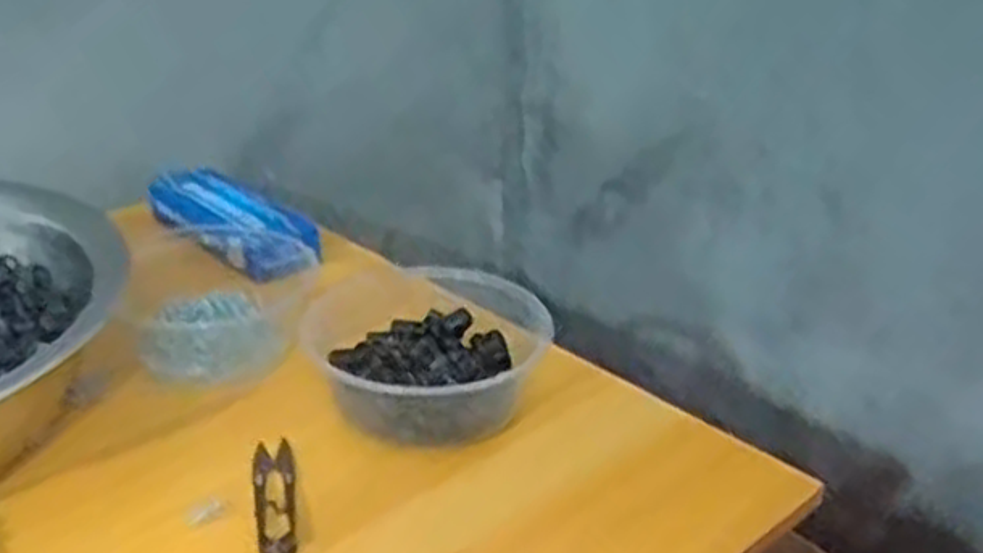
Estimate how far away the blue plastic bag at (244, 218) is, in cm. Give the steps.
Opposite edges: (153, 181), (316, 264)
True span ≈ 13.8 cm
Apparent span = √((316 - 153)² + (264 - 181)²) = 183 px
Focal length ≈ 1100 px
Distance from the camera = focal length · true span / apparent span = 1100 · 13.8 / 183 = 83.0 cm
